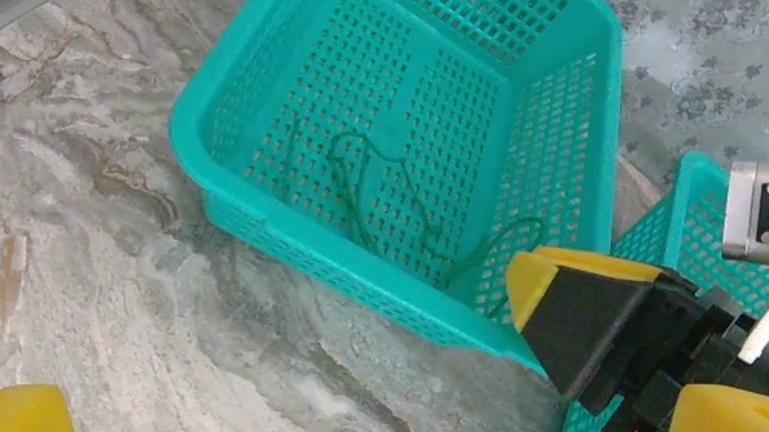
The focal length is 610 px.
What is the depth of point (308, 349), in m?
0.372
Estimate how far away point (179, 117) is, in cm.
28.0
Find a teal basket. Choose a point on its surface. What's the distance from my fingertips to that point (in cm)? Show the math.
Where the fingertips would meet: pixel (369, 420), depth ≈ 9.3 cm
Teal basket: pixel (409, 29), depth ≈ 54.2 cm
Ahead = object depth − fingertip depth = 54.2 − 9.3 = 44.9 cm
Right of the fingertips ≈ 4.2 cm
Down from the fingertips ≈ -18.1 cm
Distance = √(ahead² + right² + down²) = √(44.9² + 4.2² + (-18.1)²) = 48.6 cm
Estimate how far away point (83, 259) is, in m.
0.335
